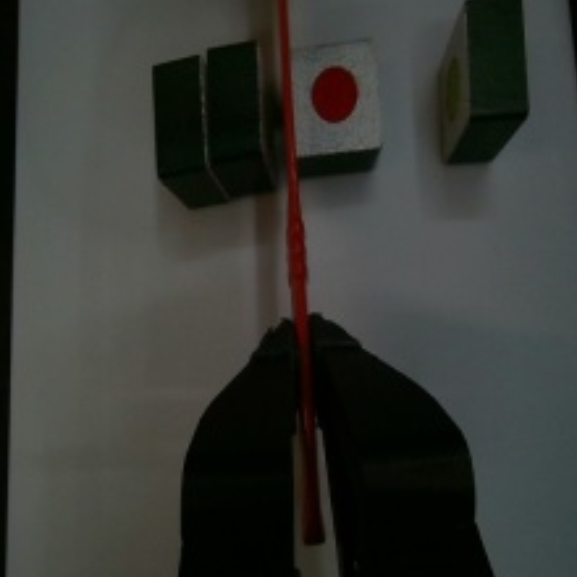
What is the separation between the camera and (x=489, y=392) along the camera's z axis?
17.4 cm

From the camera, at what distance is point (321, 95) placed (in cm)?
16.4

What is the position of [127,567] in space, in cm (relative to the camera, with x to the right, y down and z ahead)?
(-7.3, 9.5, 18.4)

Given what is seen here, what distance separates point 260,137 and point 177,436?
0.11 metres

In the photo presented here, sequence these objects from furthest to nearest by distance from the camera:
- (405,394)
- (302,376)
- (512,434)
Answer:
(512,434) → (302,376) → (405,394)

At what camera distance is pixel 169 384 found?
7.48 inches

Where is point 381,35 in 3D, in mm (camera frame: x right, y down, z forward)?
(44, -90, 194)

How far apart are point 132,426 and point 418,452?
15.3cm

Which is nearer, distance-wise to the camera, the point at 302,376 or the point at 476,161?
the point at 302,376

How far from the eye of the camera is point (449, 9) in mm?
192

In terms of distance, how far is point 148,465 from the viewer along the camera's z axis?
18.7cm

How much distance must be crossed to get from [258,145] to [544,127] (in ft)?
0.42

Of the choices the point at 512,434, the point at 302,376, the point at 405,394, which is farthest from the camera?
the point at 512,434

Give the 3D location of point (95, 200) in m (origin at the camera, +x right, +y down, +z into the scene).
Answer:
(-0.096, -0.033, 0.203)

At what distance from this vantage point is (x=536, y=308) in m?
0.17

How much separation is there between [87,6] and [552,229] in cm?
24.2

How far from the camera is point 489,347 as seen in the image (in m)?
0.18

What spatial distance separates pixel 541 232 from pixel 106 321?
0.661 feet

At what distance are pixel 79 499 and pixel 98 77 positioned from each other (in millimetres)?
157

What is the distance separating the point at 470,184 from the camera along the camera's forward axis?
0.602ft

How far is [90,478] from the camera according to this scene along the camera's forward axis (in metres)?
0.19

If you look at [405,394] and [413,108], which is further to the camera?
[413,108]

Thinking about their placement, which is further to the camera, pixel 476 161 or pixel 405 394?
pixel 476 161
